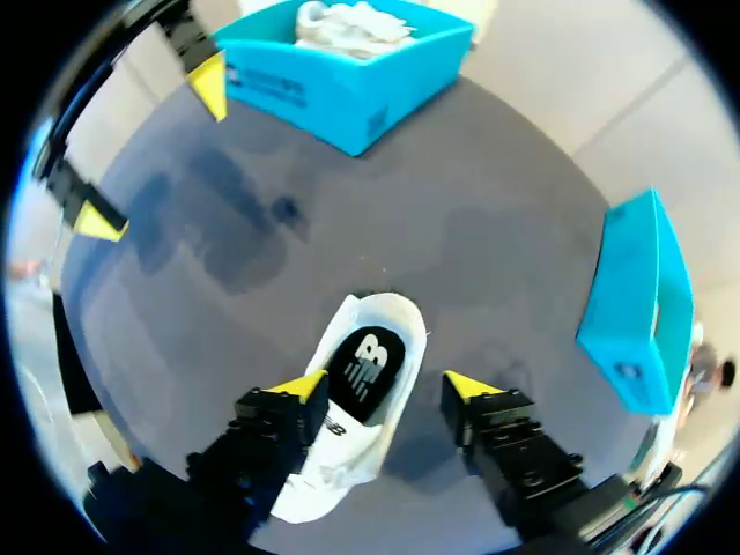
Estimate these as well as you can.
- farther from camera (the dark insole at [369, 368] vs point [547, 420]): point [547, 420]
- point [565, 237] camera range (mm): 307
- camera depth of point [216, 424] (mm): 210
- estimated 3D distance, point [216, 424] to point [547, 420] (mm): 455
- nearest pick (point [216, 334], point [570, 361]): point [216, 334]
